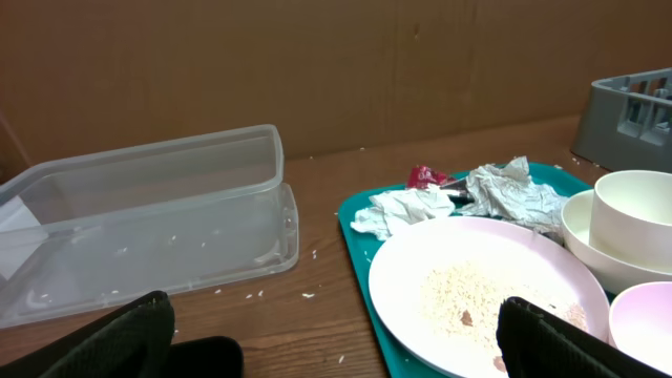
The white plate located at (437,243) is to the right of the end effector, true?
Yes.
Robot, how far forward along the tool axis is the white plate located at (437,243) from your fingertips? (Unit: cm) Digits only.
22.7
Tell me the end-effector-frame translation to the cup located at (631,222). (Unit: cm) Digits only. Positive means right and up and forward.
21.8, -5.9, 14.3
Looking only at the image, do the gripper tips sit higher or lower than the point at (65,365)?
Higher.
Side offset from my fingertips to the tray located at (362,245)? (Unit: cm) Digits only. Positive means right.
2.9
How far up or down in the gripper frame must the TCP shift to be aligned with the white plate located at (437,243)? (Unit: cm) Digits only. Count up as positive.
-13.6
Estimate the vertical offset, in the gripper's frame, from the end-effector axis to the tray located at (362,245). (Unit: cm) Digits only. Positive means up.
-15.0
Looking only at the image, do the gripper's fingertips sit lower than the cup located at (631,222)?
Yes.
